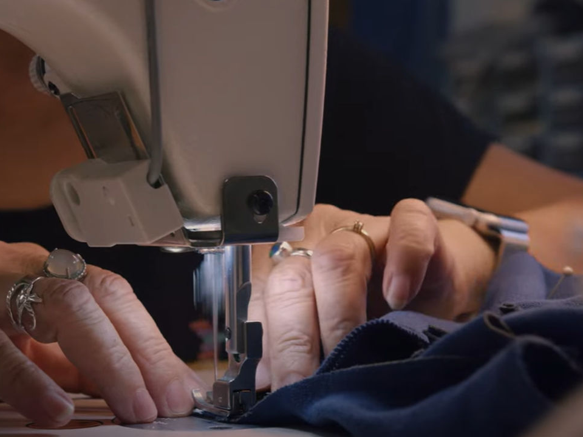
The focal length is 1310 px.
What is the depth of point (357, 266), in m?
0.476
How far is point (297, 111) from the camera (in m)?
0.422
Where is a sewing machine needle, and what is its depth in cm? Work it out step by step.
Location: (215, 334)
Endpoints: (215, 293), (216, 379)
Size in the image = √((216 - 215)² + (379 - 293)²) = 86 px
Real size ≈ 3.1 cm
Distance = focal length × real size / size in the image = 1310 × 3.1 / 86 = 47.2 cm
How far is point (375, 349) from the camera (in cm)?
42.9
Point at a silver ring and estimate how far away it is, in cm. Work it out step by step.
Location: (22, 303)
Endpoints: (19, 331), (27, 275)
Size in the image = √((27 - 19)² + (331 - 275)²) = 57 px
Real size ≈ 2.0 cm
Distance = focal length × real size / size in the image = 1310 × 2.0 / 57 = 46.0 cm
